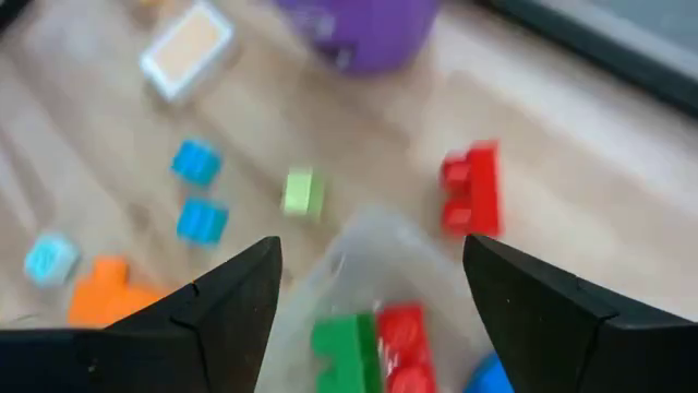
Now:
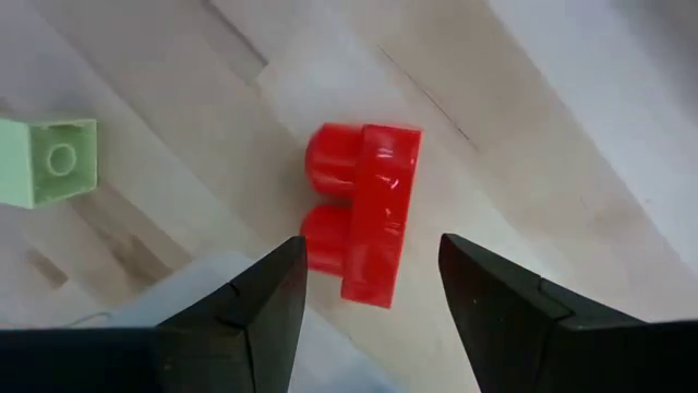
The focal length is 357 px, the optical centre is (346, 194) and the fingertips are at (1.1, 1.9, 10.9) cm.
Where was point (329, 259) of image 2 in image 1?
[462, 218]
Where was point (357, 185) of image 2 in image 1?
[471, 177]
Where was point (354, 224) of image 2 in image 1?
[473, 193]
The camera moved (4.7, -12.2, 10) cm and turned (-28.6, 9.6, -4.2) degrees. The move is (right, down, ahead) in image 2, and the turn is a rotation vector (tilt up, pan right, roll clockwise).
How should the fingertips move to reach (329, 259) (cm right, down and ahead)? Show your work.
Same point in image 1: (462, 218)
Lens distortion: small
Without the rotation = (462, 218) rotated by (28.6, -9.6, 4.2) degrees = (410, 39)
Shift in y = 39 - 259 = -220 px
Pixels from centre = 39 - 194 = -155 px
Depth = (focal length * move down - pixels from centre * move ahead) / shift = (357 * (-12.2) - (-155) * 10) / (-220) = (-4355.4 - (-1550)) / (-220) = -2805.4 / (-220) = 12.8 cm
Right of the camera = (x - centre x) * depth / focal length = (329 - 346) * 12.8 / 357 = -0.6 cm
Down from the camera = (y - centre y) * depth / focal length = (259 - 194) * 12.8 / 357 = 2.3 cm
From the fingertips = (right, down, depth) - fingertips = (-0.6, 2.3, 12.8) - (1.1, 1.9, 10.9) = (-1.7, 0.4, 1.9) cm
Would closing now pinch that exact spot? no
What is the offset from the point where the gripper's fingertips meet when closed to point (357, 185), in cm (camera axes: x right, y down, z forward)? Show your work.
Same point in image 1: (471, 177)
Lens distortion: small
Without the rotation = (471, 177) rotated by (28.6, -9.6, 4.2) degrees = (428, -9)
Shift in y = -9 - 185 = -194 px
Pixels from centre = -9 - 194 = -203 px
Depth = (focal length * move down - pixels from centre * move ahead) / shift = (357 * (-12.2) - (-203) * 10) / (-194) = (-4355.4 - (-2030)) / (-194) = -2325.4 / (-194) = 12.0 cm
Right of the camera = (x - centre x) * depth / focal length = (357 - 346) * 12.0 / 357 = 0.4 cm
Down from the camera = (y - centre y) * depth / focal length = (185 - 194) * 12.0 / 357 = -0.3 cm
From the fingertips = (right, down, depth) - fingertips = (0.4, -0.3, 12.0) - (1.1, 1.9, 10.9) = (-0.7, -2.2, 1.1) cm
Would closing now pinch that exact spot? no
